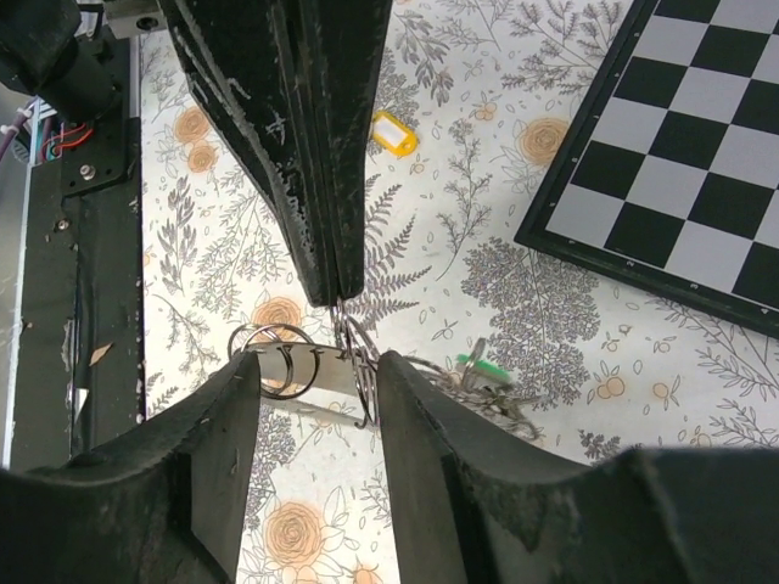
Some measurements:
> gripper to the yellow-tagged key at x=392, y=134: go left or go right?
From what I can see, right.
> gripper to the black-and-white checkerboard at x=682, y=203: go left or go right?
From what I can see, right.
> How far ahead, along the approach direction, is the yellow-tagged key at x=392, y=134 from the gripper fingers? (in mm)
The yellow-tagged key at x=392, y=134 is 282 millimetres ahead.
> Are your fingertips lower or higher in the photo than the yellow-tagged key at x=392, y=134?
The fingertips are lower in the photo.
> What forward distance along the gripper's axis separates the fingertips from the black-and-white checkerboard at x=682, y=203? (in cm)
16.8 centimetres in the pointing direction.
